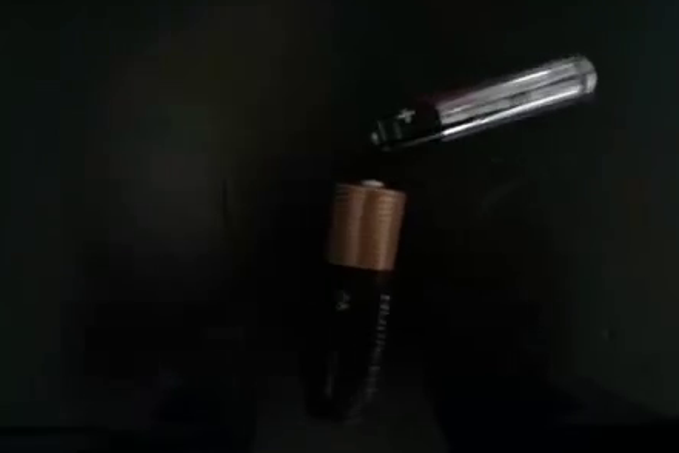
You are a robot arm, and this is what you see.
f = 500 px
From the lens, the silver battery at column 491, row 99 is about 93 mm away.
